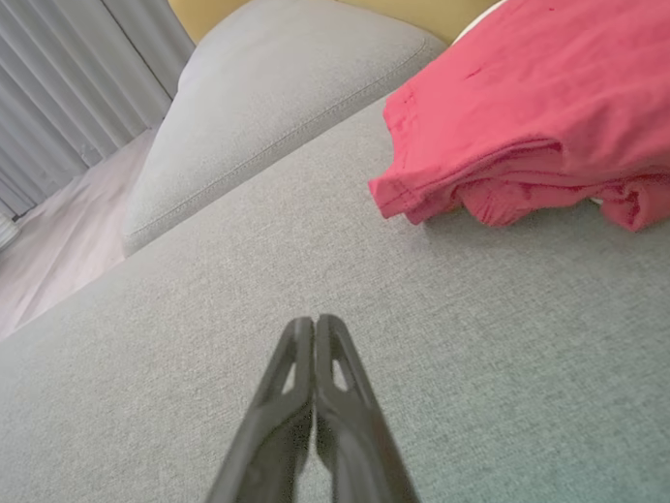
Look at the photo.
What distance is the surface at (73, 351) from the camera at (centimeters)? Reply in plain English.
The camera sees the surface at (73, 351) at a depth of 34.4cm.
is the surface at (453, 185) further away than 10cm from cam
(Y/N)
Y
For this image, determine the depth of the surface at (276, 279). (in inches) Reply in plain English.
The estimated depth of the surface at (276, 279) from the camera is 10.8in.
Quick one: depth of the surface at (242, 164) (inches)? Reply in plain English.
The distance from the camera to the surface at (242, 164) is 26.5in.
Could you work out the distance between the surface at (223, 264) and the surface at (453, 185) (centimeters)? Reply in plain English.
The distance separating the surface at (223, 264) and the surface at (453, 185) is roughly 17.2cm.
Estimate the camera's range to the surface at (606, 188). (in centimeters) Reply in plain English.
The surface at (606, 188) appears at a camera distance of 18.9cm.
